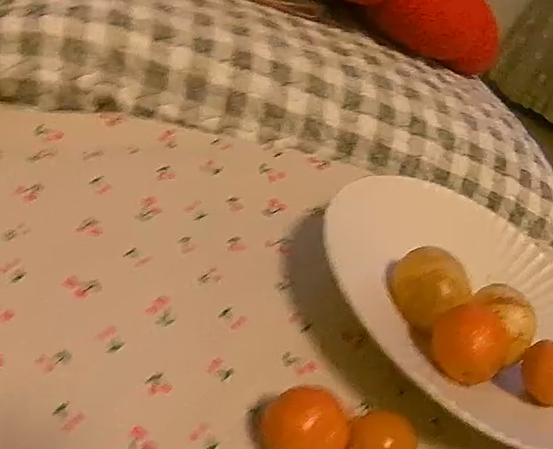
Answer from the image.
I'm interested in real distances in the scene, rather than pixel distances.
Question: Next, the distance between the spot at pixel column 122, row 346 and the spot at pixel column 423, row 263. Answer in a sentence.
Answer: The spot at pixel column 122, row 346 and the spot at pixel column 423, row 263 sit about 16.7 cm from each other.

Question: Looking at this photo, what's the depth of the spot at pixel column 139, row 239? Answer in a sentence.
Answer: Judging by eye, the spot at pixel column 139, row 239 is 31.6 cm from the camera.

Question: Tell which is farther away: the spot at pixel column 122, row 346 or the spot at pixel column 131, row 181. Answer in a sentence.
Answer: Depth comparison of the spot at pixel column 122, row 346 and the spot at pixel column 131, row 181: the farther is the spot at pixel column 131, row 181.

